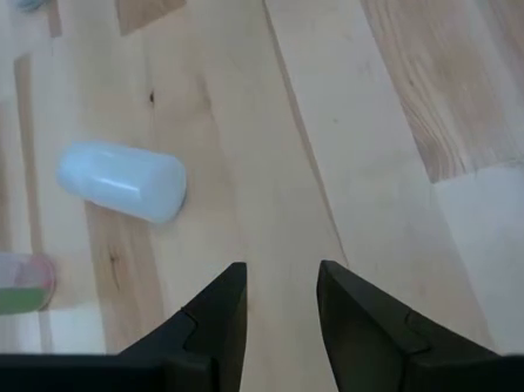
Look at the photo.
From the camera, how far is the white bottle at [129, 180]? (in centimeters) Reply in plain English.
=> Estimated at 17.9 cm.
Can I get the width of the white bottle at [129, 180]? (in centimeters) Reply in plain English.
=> The white bottle at [129, 180]: about 3.1 cm.
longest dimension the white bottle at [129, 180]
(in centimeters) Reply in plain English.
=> That's around 6.6 cm.
